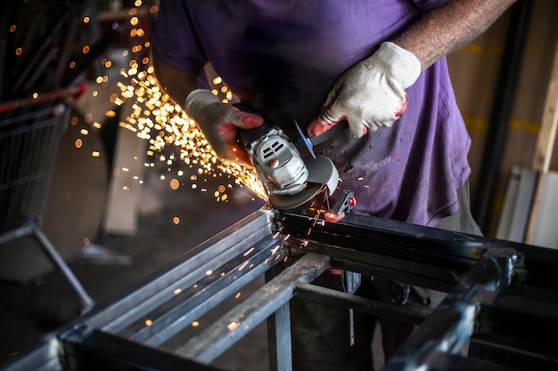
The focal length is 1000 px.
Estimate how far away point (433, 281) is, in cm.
148.6
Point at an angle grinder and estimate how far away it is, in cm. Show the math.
Location: (288, 166)
Opposite edges: (240, 130), (330, 195)
Size in the image = √((330 - 240)² + (195 - 130)²) = 111 px
Physical size ≈ 17.9 cm
Depth = focal length × physical size / size in the image = 1000 × 17.9 / 111 = 161.3 cm
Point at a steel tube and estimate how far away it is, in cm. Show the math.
Location: (253, 310)
Opposite edges: (187, 357), (324, 255)
Size in the image = √((324 - 187)² + (357 - 255)²) = 171 px
Physical size ≈ 23.8 cm
Depth = focal length × physical size / size in the image = 1000 × 23.8 / 171 = 139.2 cm
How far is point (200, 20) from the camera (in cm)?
182.2
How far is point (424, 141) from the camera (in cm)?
185.5
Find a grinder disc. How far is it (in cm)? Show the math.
Location: (295, 198)
Opposite edges: (272, 205), (322, 186)
Size in the image = √((322 - 272)² + (205 - 186)²) = 53 px
Physical size ≈ 8.7 cm
Depth = focal length × physical size / size in the image = 1000 × 8.7 / 53 = 164.2 cm
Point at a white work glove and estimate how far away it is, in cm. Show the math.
Location: (370, 92)
Opposite edges: (310, 136), (414, 56)
Size in the image = √((414 - 310)² + (136 - 56)²) = 131 px
Physical size ≈ 21.6 cm
Depth = focal length × physical size / size in the image = 1000 × 21.6 / 131 = 164.9 cm
